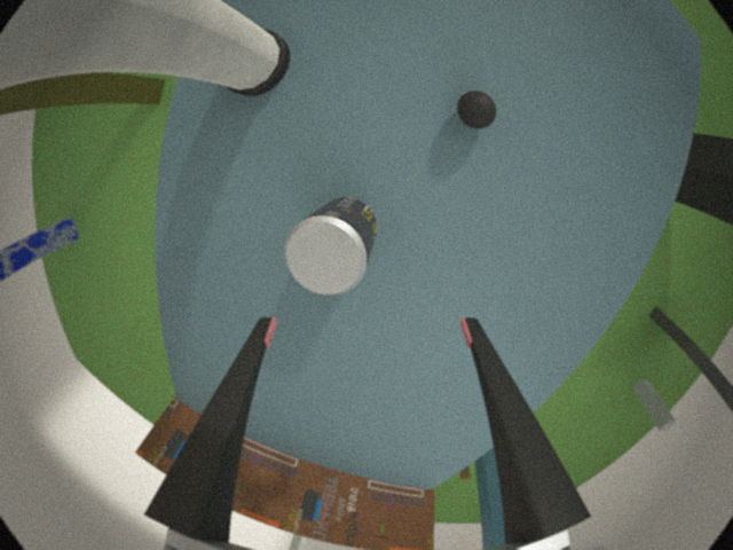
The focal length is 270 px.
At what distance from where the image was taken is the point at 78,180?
1317mm

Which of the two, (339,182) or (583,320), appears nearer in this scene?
(339,182)

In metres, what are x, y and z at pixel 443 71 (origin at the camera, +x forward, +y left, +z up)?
(0.235, -0.086, 0.225)

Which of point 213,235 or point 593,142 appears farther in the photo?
point 213,235

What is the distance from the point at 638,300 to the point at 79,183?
14.651 ft

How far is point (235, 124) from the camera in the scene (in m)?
0.28

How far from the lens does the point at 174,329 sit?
45.8 cm

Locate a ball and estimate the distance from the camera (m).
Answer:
[477,109], 0.215 m

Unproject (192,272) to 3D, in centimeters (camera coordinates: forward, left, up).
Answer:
(38.9, 28.7, 0.5)

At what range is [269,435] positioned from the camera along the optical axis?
1.878 feet

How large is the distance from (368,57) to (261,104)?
0.456 ft

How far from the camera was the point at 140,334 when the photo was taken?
75.03 inches

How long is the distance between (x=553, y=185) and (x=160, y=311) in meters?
0.70

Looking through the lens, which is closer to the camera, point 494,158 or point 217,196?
point 494,158

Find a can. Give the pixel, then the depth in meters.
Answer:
(331, 246), 0.222 meters

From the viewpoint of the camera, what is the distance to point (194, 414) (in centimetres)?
58.3

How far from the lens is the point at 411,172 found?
0.29 m

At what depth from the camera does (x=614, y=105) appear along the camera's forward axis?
0.20m

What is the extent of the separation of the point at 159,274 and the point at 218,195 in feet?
0.72
